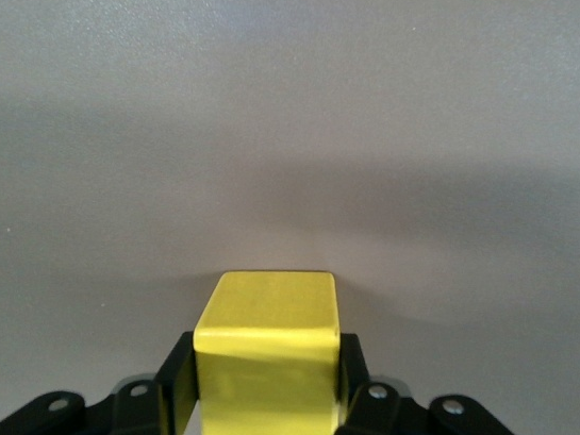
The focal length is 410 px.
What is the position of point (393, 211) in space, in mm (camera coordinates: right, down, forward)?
(43, -3, 171)

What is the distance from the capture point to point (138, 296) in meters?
0.189

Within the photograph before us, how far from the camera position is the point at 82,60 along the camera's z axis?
0.528ft

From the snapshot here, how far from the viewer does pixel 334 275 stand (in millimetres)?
180

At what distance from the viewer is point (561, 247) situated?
0.560 feet

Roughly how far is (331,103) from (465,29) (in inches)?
2.23

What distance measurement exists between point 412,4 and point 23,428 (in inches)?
6.95

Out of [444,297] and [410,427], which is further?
[444,297]

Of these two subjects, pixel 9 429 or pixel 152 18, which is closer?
pixel 9 429

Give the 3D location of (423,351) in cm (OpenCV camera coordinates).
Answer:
(6.1, 6.1, 18.8)

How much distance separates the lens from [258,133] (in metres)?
0.165

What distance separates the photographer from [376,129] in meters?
0.162

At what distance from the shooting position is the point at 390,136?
0.162 metres

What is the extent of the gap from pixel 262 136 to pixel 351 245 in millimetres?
59

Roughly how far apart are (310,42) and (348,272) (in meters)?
0.096

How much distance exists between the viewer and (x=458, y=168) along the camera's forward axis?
164 millimetres

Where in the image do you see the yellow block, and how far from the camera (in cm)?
(267,370), 14.0 cm

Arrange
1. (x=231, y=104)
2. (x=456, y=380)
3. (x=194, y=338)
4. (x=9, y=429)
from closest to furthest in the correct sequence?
(x=9, y=429) → (x=194, y=338) → (x=231, y=104) → (x=456, y=380)
